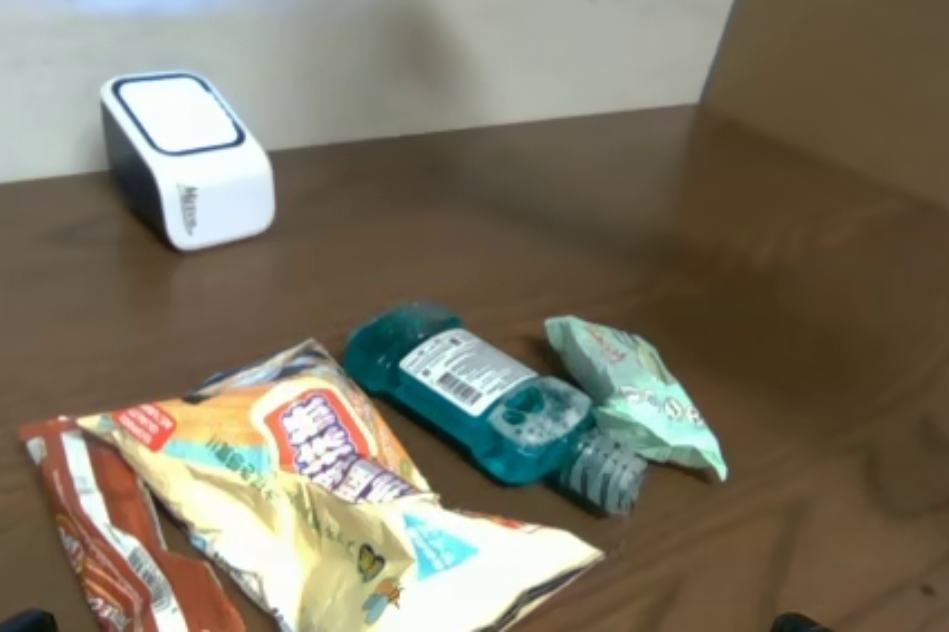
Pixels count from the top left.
Q: The cream snack bag at [391, 581] is fixed in place; which horizontal direction should the green packet be shifted to reach it?
A: left
Q: is the teal Listerine bottle more than 10 cm across
Yes or no?
A: No
Q: To put the cream snack bag at [391, 581] at the green packet, which way in the frame must it move? Answer with up or down.
A: up
Q: vertically in the picture, does the cream snack bag at [391, 581] go down or up to reach the teal Listerine bottle?
A: up
